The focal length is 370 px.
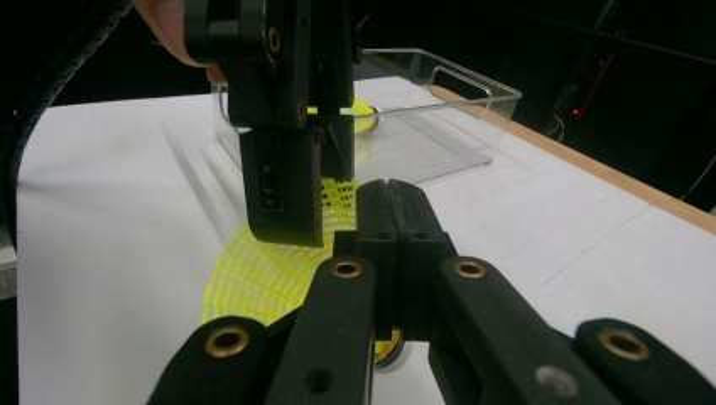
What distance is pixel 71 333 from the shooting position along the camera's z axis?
17.7 cm

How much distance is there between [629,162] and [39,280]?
6.210 ft

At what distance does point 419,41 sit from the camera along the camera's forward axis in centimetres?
133.4

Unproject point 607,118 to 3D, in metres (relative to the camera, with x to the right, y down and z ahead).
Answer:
(1.130, -0.376, 1.611)

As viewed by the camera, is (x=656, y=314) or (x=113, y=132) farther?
(x=113, y=132)

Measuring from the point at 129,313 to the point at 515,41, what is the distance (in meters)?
1.445

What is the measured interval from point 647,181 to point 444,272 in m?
1.826

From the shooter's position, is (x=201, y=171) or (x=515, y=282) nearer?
(x=515, y=282)

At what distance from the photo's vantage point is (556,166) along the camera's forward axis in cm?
40.4

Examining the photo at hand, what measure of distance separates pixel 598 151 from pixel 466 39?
2.783 ft

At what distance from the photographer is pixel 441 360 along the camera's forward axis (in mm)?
74

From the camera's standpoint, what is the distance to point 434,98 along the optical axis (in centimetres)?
43.8

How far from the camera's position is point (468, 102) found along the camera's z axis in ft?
0.983

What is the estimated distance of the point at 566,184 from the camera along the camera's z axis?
373mm

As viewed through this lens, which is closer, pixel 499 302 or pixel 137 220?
pixel 499 302

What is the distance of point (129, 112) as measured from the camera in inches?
14.57

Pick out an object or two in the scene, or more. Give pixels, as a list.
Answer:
- skirt (262, 270)

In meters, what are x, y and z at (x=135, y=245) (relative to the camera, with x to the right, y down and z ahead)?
(-0.138, 0.027, 0.229)
